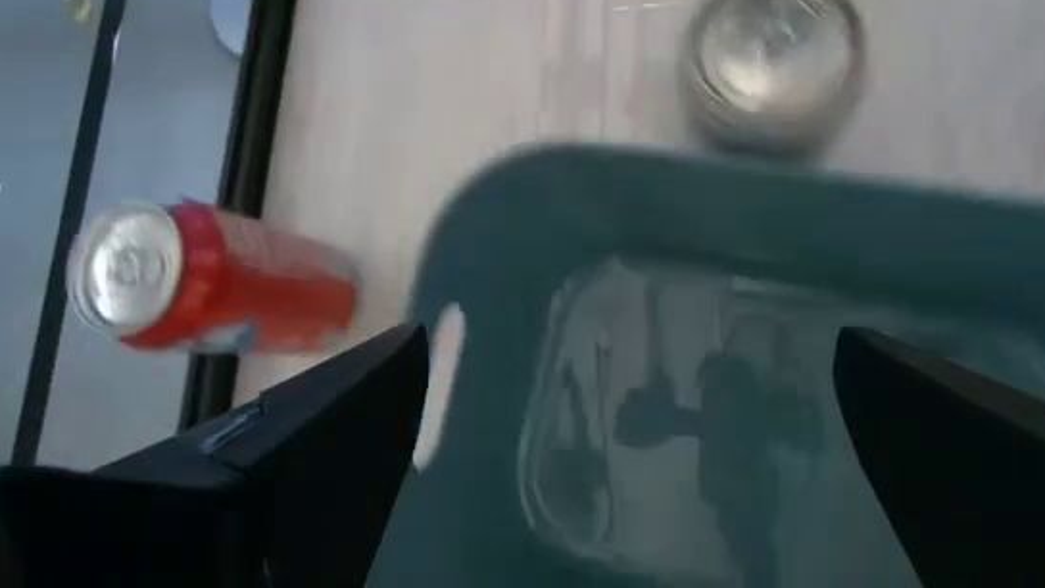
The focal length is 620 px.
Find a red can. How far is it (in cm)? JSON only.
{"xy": [206, 275], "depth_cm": 25.0}
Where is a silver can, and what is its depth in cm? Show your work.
Pixel: (773, 50)
Opposite edges: (685, 45), (863, 75)
Size in the image = sqrt((863 - 685)**2 + (75 - 45)**2) = 181 px
True size ~ 5.7 cm
Distance = focal length * true size / size in the image = 620 * 5.7 / 181 = 19.5 cm
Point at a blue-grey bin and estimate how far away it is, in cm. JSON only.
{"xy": [742, 262], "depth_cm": 29.7}
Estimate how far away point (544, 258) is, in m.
0.29
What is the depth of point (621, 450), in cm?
30.6
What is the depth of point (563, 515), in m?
0.30
